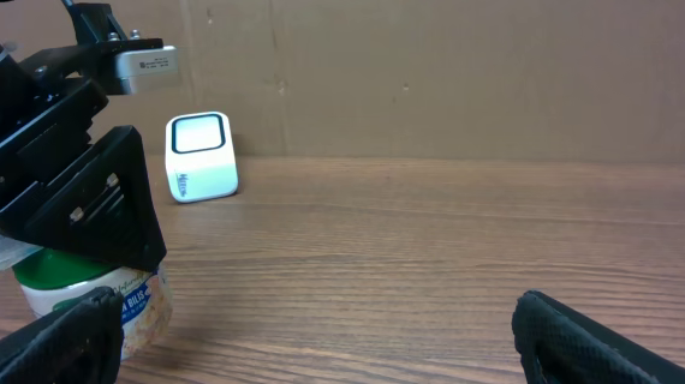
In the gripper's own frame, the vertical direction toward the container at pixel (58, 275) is down.
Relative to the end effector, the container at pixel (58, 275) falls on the left.
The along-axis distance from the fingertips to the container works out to 0.076 m.
